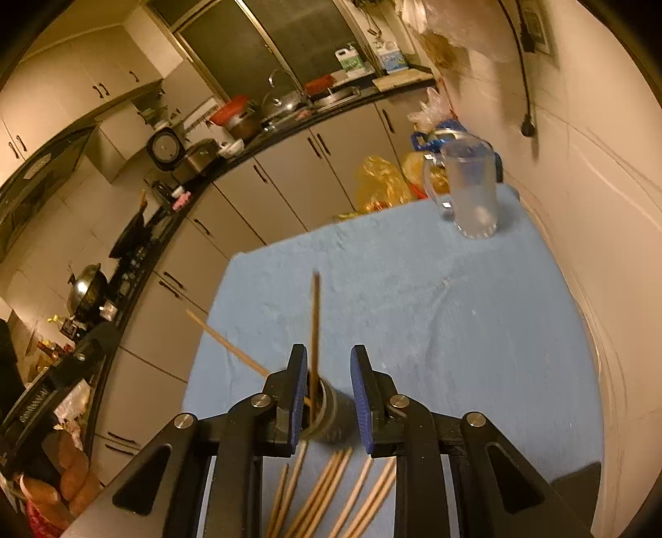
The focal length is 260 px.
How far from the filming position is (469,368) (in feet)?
0.859

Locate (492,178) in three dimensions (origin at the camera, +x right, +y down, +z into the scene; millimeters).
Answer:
(236, -152, 281)

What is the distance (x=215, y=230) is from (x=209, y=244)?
12.0 cm

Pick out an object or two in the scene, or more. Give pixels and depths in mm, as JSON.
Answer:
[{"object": "cup", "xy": [331, 412], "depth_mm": 228}]

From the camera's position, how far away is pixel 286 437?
0.068 m

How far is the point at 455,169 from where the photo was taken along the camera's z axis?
29.2 cm

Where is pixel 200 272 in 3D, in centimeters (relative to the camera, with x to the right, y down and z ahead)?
(-67.1, -6.7, 123.6)

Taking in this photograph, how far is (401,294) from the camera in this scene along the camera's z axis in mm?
371

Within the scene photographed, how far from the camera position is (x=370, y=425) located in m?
0.071

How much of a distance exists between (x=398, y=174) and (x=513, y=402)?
0.596 meters

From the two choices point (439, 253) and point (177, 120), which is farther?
point (177, 120)

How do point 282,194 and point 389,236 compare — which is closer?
point 389,236

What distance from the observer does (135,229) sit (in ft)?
3.445

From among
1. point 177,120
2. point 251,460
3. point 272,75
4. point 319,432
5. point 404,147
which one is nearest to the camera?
point 251,460

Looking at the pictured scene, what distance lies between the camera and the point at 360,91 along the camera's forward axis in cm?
109.4

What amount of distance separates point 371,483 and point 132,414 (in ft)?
3.278

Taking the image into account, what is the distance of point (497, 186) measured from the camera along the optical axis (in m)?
0.399

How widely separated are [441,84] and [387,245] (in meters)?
0.962
